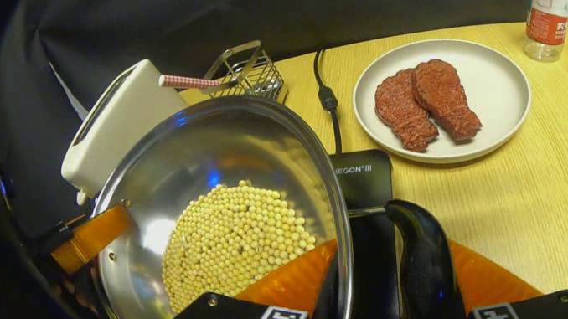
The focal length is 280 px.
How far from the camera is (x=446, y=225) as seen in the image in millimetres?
195

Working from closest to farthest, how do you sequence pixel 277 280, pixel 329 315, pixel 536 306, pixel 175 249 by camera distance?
1. pixel 536 306
2. pixel 329 315
3. pixel 277 280
4. pixel 175 249

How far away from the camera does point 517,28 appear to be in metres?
0.267

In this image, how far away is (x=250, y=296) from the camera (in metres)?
0.093

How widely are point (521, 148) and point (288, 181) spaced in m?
0.229

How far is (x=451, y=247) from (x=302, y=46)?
0.444 metres

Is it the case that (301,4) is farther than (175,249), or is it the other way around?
(301,4)

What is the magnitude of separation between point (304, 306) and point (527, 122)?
292mm

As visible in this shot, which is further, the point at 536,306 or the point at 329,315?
the point at 329,315

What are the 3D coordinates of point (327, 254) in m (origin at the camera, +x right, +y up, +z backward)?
(0.018, -0.055, -0.128)

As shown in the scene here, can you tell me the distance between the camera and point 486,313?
52mm

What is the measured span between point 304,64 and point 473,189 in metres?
0.349

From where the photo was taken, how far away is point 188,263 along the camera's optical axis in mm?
233

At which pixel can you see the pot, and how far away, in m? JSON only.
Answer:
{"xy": [214, 159], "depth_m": 0.262}

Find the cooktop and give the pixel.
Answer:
(364, 176)

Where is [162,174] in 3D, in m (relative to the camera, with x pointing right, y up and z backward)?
(-0.135, -0.021, -0.271)

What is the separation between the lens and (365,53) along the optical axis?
383 millimetres

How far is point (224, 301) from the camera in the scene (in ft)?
0.271

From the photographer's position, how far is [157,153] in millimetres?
263
